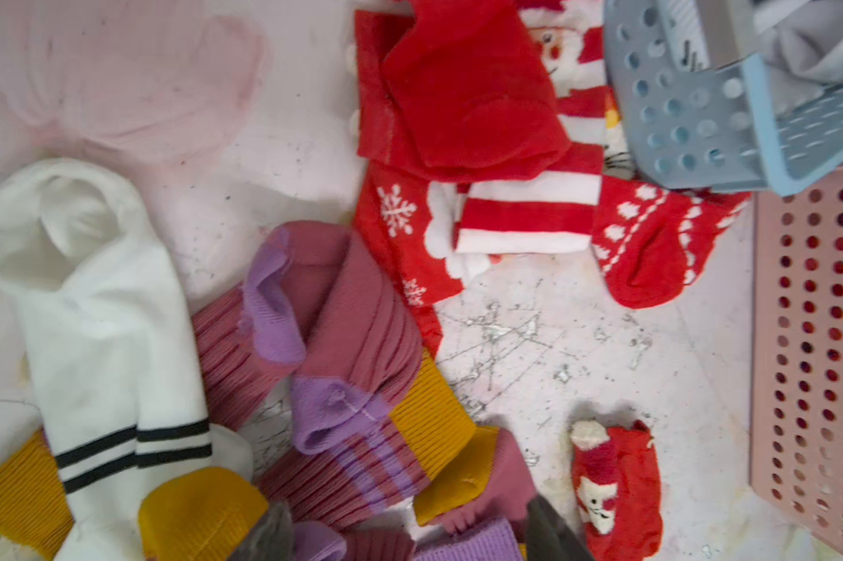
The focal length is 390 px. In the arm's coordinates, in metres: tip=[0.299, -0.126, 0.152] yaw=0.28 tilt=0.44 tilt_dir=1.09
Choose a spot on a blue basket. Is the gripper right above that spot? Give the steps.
Blue basket: pixel (706, 133)
Where the gripper would land: (340, 370)
Error right in the picture ≈ 0.184 m
Error up in the picture ≈ 0.112 m
Picture right, in the arm's axes = (cos(yaw), sin(yaw)) = (cos(0.28), sin(0.28)) = (0.961, 0.276)
Picture up, in the arm's axes = (-sin(yaw), cos(yaw)) = (-0.276, 0.961)
Move = error right × picture right + error up × picture up = 0.184 × (0.961, 0.276) + 0.112 × (-0.276, 0.961) = (0.146, 0.158) m
Goal = tip + move = (0.299, -0.126) + (0.146, 0.158) = (0.445, 0.032) m
Length of the move = √(0.146² + 0.158²) = 0.215 m
Lined up (within 0.02 m)? 0.215 ≥ 0.02, so no
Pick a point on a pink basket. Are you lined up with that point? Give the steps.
Pink basket: pixel (831, 235)
Where the gripper would land: (340, 370)
Error right in the picture ≈ 0.319 m
Error up in the picture ≈ 0.064 m
Picture right, in the arm's axes = (cos(yaw), sin(yaw)) = (cos(0.28), sin(0.28)) = (0.961, 0.276)
Picture up, in the arm's axes = (-sin(yaw), cos(yaw)) = (-0.276, 0.961)
Move = error right × picture right + error up × picture up = 0.319 × (0.961, 0.276) + 0.064 × (-0.276, 0.961) = (0.289, 0.150) m
Goal = tip + move = (0.299, -0.126) + (0.289, 0.150) = (0.588, 0.024) m
Length of the move = √(0.289² + 0.150²) = 0.326 m
Lined up (within 0.02 m)? 0.326 ≥ 0.02, so no
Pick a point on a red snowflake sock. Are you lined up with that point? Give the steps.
Red snowflake sock: pixel (656, 228)
Where the gripper would land: (340, 370)
Error right in the picture ≈ 0.202 m
Error up in the picture ≈ 0.069 m
Picture right, in the arm's axes = (cos(yaw), sin(yaw)) = (cos(0.28), sin(0.28)) = (0.961, 0.276)
Picture up, in the arm's axes = (-sin(yaw), cos(yaw)) = (-0.276, 0.961)
Move = error right × picture right + error up × picture up = 0.202 × (0.961, 0.276) + 0.069 × (-0.276, 0.961) = (0.175, 0.122) m
Goal = tip + move = (0.299, -0.126) + (0.175, 0.122) = (0.474, -0.004) m
Length of the move = √(0.175² + 0.122²) = 0.213 m
Lined up (within 0.02 m)? 0.213 ≥ 0.02, so no
